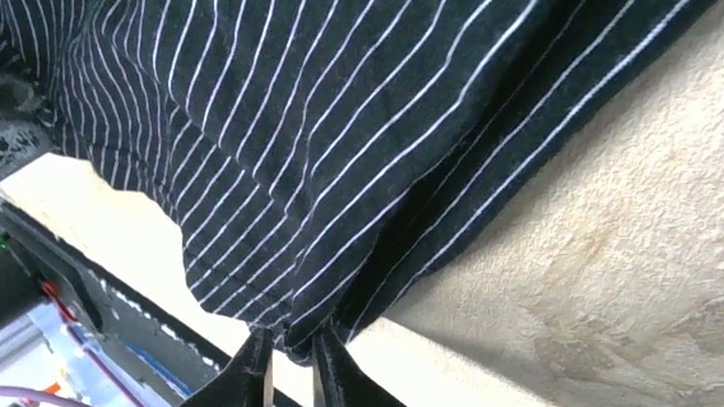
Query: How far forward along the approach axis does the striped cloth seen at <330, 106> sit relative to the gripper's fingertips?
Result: 1.1 cm.
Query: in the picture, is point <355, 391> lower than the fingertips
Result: Yes.
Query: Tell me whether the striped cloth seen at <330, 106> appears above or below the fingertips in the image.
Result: Above.
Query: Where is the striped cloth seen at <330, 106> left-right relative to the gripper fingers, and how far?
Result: 0.8 cm to the right.
